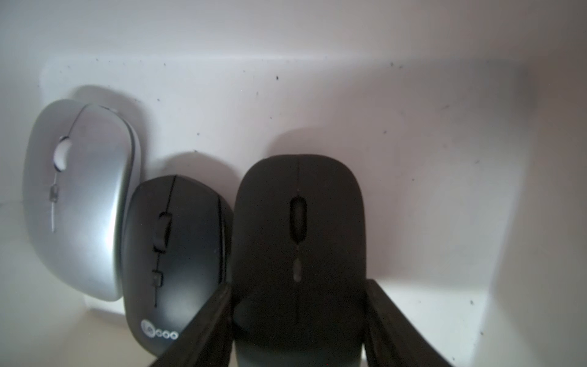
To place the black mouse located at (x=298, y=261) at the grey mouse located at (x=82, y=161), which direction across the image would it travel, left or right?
left
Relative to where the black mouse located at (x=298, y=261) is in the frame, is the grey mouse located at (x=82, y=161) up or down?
up
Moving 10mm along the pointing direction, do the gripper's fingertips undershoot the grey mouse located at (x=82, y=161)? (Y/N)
Y
